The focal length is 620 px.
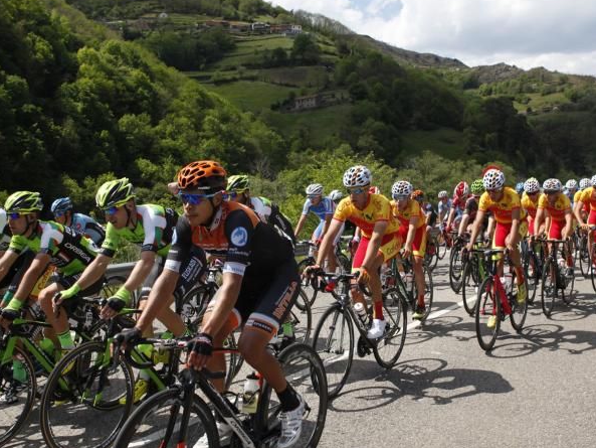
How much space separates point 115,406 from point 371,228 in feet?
10.3

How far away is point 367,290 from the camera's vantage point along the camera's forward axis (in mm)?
6364

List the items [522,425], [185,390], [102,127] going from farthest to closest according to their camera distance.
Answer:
[102,127] > [522,425] > [185,390]

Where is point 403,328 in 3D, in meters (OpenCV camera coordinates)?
(1.15, 1.12, 6.72)

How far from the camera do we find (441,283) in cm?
1213

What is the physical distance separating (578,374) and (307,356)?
3.00 meters

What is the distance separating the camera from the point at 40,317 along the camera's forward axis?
19.0 ft

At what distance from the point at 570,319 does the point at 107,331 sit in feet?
20.2

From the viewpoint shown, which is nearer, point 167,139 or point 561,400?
point 561,400

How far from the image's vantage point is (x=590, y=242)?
10.7 metres

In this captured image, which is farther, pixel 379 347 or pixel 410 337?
pixel 410 337

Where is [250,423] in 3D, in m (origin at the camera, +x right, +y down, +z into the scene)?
(-0.29, 1.24, 3.96)

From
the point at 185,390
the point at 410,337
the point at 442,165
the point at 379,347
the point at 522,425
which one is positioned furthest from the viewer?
the point at 442,165

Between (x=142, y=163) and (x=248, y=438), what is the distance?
71398mm

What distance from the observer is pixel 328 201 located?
37.9ft

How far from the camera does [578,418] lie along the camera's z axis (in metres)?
4.82

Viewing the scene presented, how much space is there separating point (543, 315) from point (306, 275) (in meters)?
4.73

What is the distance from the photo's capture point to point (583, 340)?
7171mm

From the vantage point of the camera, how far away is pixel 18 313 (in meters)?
4.81

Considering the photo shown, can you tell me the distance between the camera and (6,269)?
548 cm

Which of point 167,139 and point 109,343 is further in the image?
point 167,139

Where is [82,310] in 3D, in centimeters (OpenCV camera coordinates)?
(-201, 80, 595)

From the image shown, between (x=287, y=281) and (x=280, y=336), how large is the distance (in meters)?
2.43
